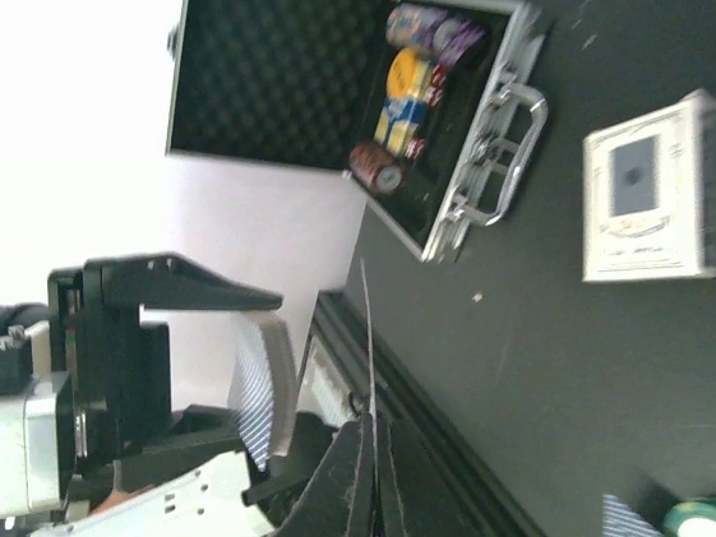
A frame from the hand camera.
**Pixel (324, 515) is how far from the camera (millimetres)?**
58 mm

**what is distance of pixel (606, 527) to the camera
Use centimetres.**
28.0 cm

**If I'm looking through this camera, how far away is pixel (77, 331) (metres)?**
0.231 m

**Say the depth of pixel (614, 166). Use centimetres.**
28.0 cm

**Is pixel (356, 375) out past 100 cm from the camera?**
no

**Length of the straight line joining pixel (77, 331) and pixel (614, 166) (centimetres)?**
29.3 cm

